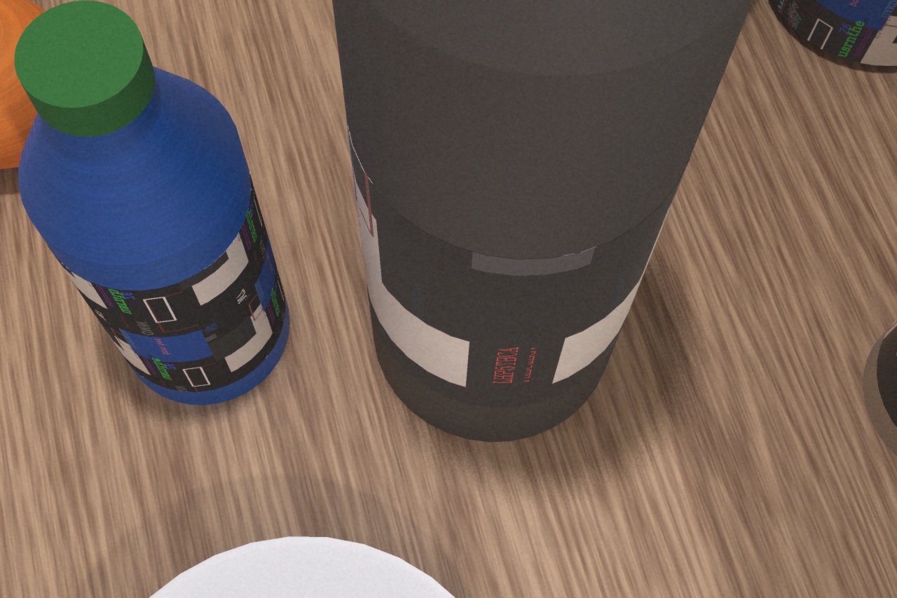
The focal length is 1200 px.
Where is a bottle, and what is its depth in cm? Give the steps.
Position in the image: (148, 206)
Edges: (58, 261), (239, 137)
Size in the image = sqrt((239 - 58)^2 + (261 - 137)^2) = 219 px
Real size: about 6.0 cm
Distance from the camera = focal length * real size / size in the image = 1200 * 6.0 / 219 = 32.9 cm
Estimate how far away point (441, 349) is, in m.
0.353
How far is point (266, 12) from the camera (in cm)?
49.6
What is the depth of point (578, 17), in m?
0.205
